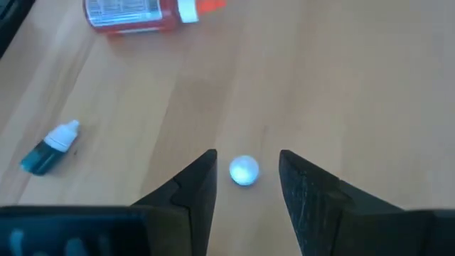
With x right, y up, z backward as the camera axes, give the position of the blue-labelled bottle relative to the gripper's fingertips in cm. -15.2, -0.7, -6.3
